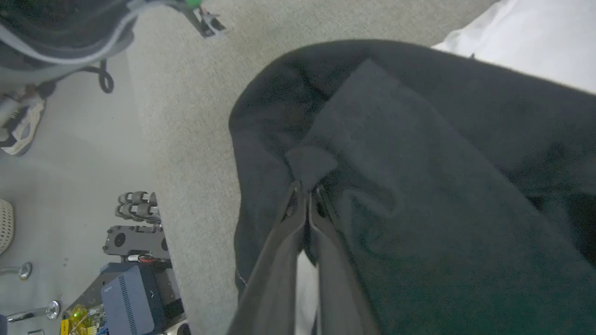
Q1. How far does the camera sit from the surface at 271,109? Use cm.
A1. 16.5 cm

